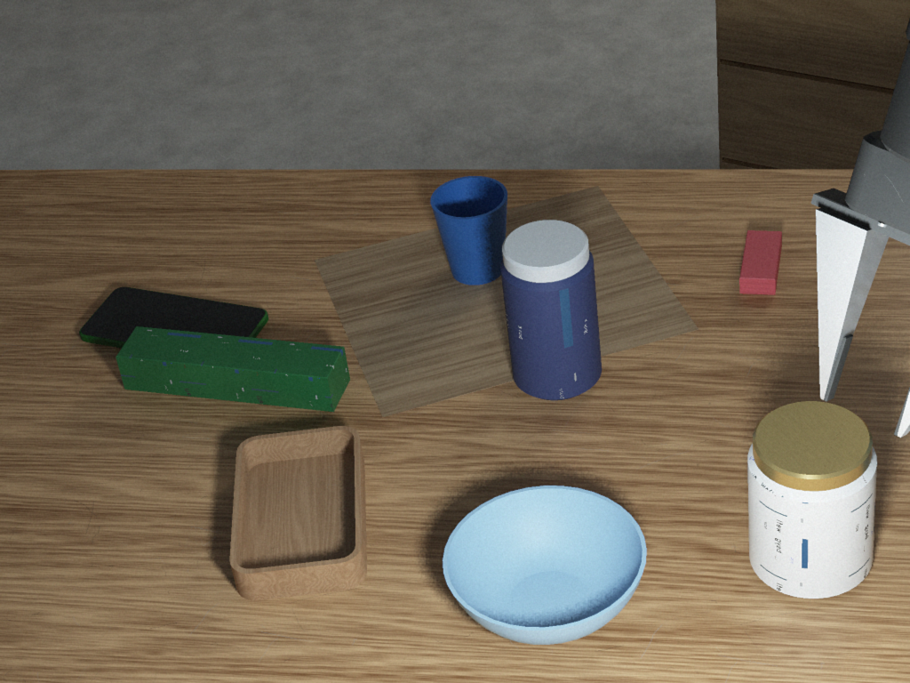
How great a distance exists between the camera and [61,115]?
3456 mm

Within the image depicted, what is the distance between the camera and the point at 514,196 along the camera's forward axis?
68.27 inches

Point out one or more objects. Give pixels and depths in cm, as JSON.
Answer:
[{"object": "block", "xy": [761, 262], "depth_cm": 158.0}, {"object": "jar", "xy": [811, 499], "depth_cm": 122.8}]

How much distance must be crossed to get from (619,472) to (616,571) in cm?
12.3

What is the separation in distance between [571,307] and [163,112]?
2.128m

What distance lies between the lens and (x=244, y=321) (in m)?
1.609

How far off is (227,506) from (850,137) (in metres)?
1.477

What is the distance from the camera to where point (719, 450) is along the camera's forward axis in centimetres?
142.3

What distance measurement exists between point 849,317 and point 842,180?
778mm

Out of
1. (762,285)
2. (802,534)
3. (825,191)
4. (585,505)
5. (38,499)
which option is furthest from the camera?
(762,285)

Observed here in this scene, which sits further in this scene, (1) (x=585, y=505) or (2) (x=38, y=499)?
(2) (x=38, y=499)

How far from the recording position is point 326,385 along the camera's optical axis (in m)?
1.493

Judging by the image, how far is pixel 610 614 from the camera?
1.244 m

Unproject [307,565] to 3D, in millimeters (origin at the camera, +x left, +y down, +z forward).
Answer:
(107, 162, 1332)

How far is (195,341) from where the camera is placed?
1546mm

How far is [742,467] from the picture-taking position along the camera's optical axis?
4.610 ft

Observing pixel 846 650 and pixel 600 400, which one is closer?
pixel 846 650

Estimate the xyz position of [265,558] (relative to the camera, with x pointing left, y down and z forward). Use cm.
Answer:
(14.2, 16.2, 137.9)
